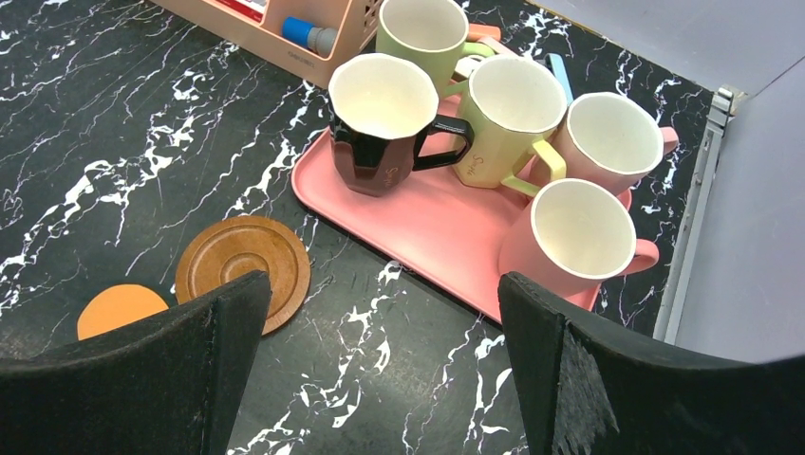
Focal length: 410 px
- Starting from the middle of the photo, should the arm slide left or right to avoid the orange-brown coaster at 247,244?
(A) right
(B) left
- A
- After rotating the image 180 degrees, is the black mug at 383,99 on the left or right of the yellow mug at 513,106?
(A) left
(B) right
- B
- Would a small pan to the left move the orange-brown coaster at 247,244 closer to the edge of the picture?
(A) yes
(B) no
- B
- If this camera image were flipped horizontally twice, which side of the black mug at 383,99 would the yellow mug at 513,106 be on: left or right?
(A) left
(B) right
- B
